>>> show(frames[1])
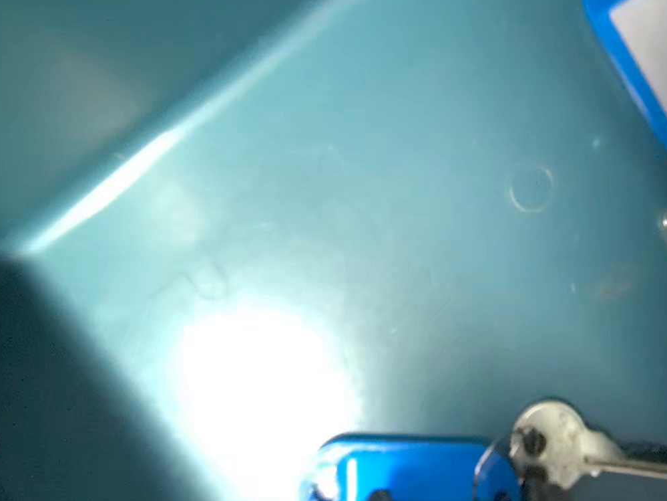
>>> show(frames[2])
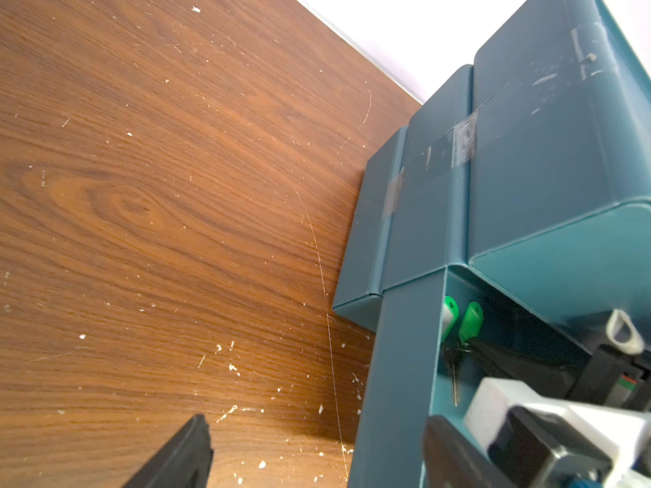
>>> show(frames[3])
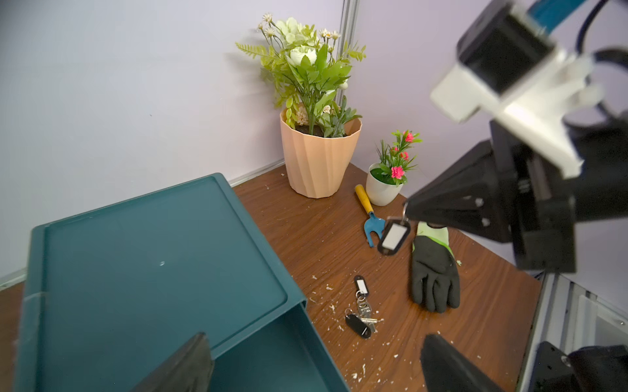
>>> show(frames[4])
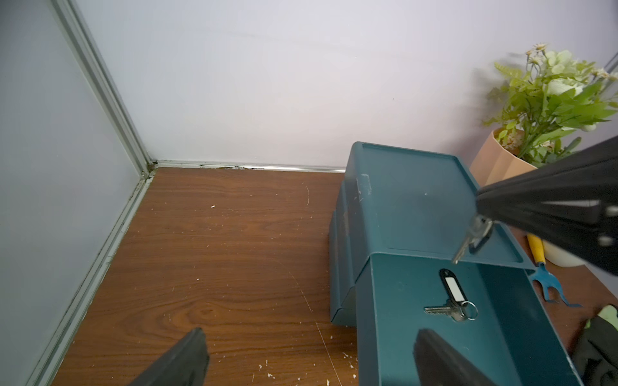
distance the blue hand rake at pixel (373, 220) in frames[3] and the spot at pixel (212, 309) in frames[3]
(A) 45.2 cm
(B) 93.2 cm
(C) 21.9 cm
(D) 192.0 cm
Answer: A
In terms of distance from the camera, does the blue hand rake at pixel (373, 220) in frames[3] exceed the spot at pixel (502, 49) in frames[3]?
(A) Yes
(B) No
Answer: A
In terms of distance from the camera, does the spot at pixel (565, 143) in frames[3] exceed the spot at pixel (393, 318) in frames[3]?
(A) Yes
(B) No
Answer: B
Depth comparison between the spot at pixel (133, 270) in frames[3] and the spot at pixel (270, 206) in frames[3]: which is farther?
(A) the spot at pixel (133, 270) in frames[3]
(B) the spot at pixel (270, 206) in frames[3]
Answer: B
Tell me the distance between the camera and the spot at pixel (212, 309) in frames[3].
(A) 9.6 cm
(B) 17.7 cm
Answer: B
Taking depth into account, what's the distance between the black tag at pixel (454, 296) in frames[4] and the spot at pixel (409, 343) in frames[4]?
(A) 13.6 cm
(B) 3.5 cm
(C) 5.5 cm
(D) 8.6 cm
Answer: D
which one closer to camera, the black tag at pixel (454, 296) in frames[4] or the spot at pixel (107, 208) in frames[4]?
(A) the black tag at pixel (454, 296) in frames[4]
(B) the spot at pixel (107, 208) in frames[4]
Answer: A
